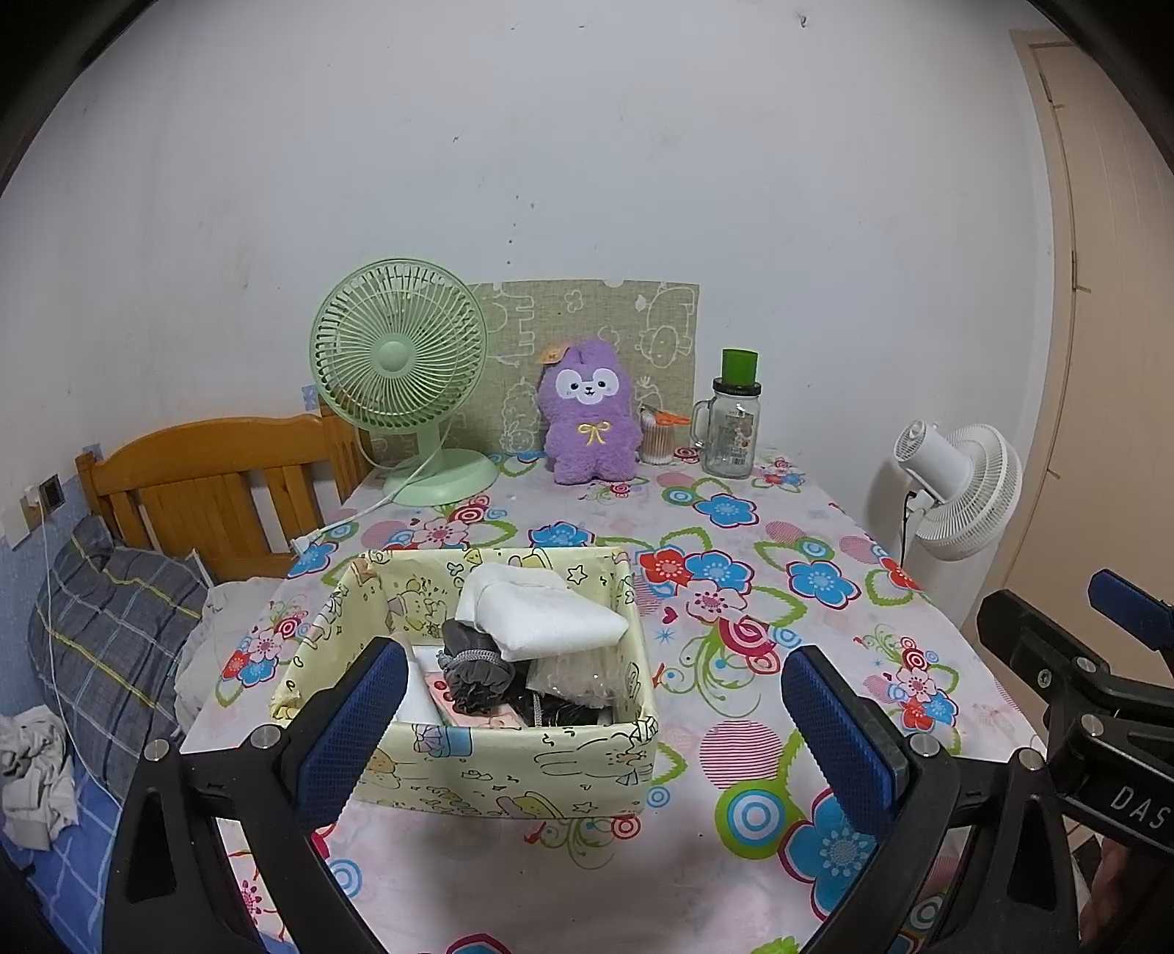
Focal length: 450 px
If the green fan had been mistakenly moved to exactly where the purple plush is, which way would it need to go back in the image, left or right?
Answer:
left
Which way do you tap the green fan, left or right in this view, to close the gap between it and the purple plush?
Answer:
right
